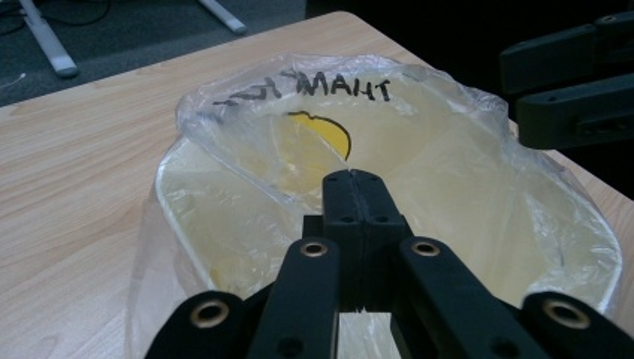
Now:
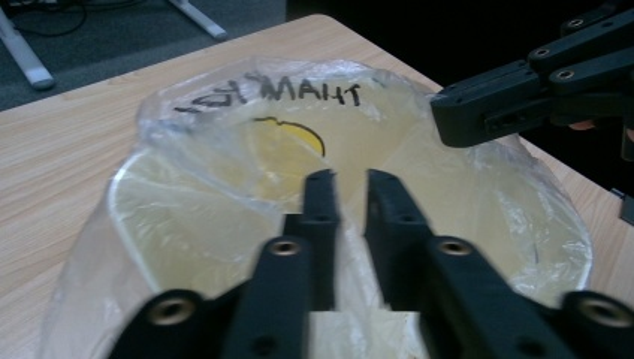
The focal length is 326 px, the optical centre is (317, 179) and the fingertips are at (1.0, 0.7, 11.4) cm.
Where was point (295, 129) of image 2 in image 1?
[325, 124]
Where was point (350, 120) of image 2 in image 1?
[380, 115]
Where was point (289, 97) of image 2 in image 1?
[322, 93]
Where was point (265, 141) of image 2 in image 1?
[286, 134]
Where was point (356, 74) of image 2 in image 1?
[388, 69]
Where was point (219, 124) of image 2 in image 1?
[247, 117]
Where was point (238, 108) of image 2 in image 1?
[272, 102]
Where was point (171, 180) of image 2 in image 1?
[206, 169]
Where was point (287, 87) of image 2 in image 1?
[321, 82]
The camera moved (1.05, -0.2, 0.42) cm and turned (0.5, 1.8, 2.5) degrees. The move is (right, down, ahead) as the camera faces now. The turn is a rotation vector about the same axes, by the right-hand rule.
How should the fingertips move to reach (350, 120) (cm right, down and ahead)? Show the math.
In image 1: (380, 115)
Lens distortion: small
Without the rotation = (380, 115) rotated by (-0.5, -1.8, -2.5) degrees = (367, 116)
Disparity in x = 367 − 350 = 17 px
Pixels from centre = 367 − 317 = 50 px
Depth = (focal length × move right − pixels from centre × move ahead) / disparity = (326 × 1.05 − 50 × 0.42) / 17 = (342.3 − 21) / 17 = 321.3 / 17 = 18.9 cm
Right of the camera = (x − centre x) × depth / focal length = (350 − 317) × 18.9 / 326 = 1.9 cm
Down from the camera = (y − centre y) × depth / focal length = (120 − 179) × 18.9 / 326 = -3.4 cm
From the fingertips = (right, down, depth) − fingertips = (1.9, -3.4, 18.9) − (1.0, 0.7, 11.4) = (0.9, -4.1, 7.5) cm
Would closing now pinch that exact spot? no
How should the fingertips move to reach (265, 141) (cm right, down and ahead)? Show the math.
In image 1: (286, 134)
Lens distortion: small
Without the rotation = (286, 134) rotated by (-0.5, -1.8, -2.5) degrees = (274, 138)
Disparity in x = 274 − 265 = 9 px, too small to triangulate
Depth ≈ 16.7 cm
Right of the camera = (x − centre x) × depth / focal length = (265 − 317) × 16.7 / 326 = -2.7 cm
Down from the camera = (y − centre y) × depth / focal length = (141 − 179) × 16.7 / 326 = -1.9 cm
From the fingertips = (right, down, depth) − fingertips = (-2.7, -1.9, 16.7) − (1.0, 0.7, 11.4) = (-3.7, -2.6, 5.3) cm
Would closing now pinch that exact spot? no
